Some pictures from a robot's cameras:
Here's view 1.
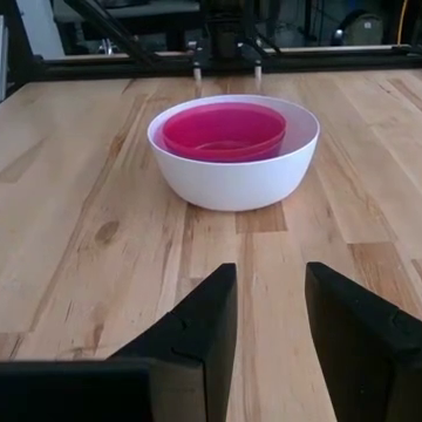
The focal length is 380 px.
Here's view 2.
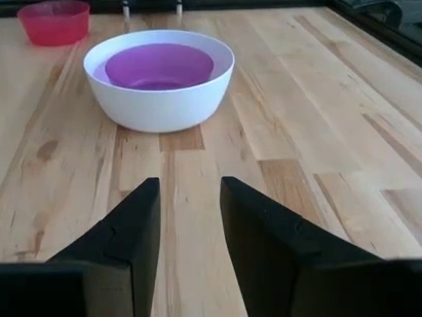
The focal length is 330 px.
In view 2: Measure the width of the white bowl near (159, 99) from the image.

I'd put it at 5.6 inches.

